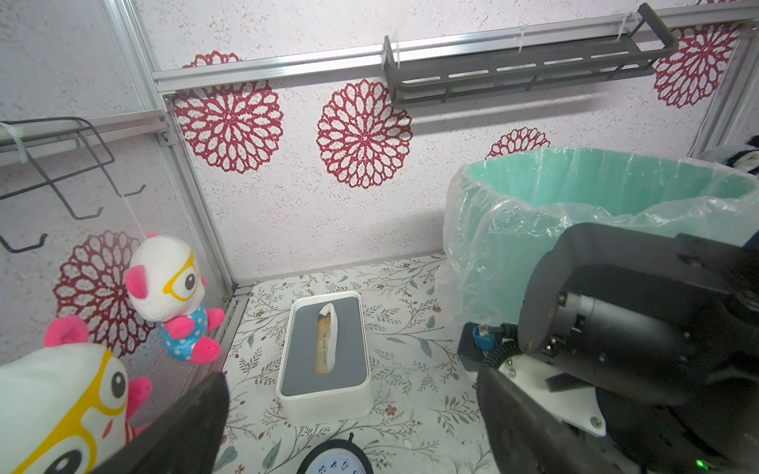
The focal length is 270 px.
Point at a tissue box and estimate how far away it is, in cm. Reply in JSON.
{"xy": [317, 399], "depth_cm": 32.2}
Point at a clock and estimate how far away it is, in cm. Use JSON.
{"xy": [336, 456], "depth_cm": 29.1}
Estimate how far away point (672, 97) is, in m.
0.60
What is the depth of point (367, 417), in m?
0.35
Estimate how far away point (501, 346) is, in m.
0.20
